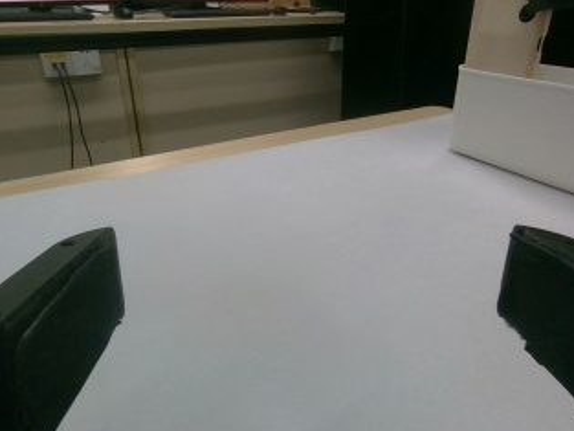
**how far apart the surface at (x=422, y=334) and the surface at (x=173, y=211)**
They're about 8.5 inches apart.

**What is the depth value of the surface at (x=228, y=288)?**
It's roughly 10.0 inches from the lens.

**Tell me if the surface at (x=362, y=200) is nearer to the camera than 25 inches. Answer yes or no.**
yes

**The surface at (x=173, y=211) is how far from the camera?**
Somewhere near 13.2 inches.

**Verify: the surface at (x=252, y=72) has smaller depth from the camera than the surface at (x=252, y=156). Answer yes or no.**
no

